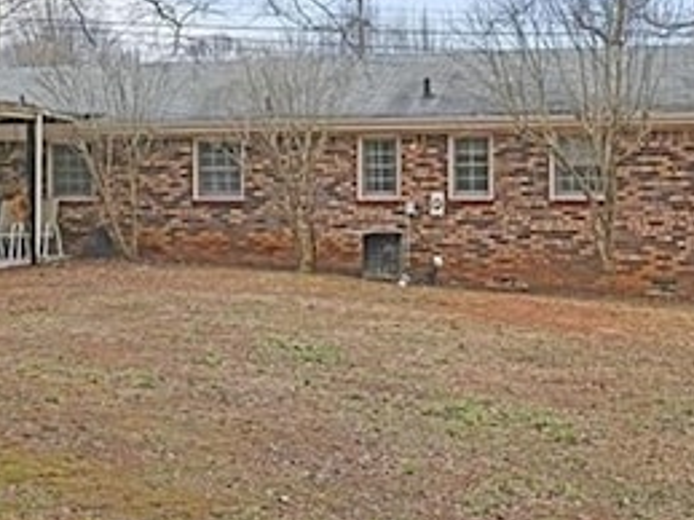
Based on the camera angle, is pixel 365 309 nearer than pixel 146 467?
No

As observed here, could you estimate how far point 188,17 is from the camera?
11.1 metres

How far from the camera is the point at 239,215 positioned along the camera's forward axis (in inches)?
746

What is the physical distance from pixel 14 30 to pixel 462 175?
1523 centimetres

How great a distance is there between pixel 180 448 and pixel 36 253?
1199 centimetres

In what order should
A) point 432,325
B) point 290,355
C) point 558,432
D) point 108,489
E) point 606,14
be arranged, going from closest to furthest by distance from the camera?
point 108,489
point 558,432
point 290,355
point 432,325
point 606,14

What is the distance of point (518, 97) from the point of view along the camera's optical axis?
18.1m

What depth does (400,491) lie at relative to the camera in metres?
5.88

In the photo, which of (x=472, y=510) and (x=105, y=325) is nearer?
(x=472, y=510)

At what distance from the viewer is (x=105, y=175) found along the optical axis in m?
19.2

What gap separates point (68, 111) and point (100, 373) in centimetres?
1173

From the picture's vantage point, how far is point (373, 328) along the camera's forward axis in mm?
11880

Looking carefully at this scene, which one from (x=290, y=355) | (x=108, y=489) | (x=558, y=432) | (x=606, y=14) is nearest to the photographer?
(x=108, y=489)

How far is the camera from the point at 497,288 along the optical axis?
1803cm

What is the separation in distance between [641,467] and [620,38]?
12.9 m

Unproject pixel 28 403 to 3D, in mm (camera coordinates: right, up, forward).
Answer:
(-1724, -780, 7132)

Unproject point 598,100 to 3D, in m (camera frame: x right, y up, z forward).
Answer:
(3.20, 2.06, 17.53)

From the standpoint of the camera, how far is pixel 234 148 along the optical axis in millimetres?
18964

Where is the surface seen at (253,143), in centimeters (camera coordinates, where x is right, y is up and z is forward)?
(-132, 164, 1871)

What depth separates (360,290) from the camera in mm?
15773

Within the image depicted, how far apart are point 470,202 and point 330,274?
212cm

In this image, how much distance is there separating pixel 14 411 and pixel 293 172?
12.0 meters

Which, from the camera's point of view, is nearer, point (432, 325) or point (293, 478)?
point (293, 478)
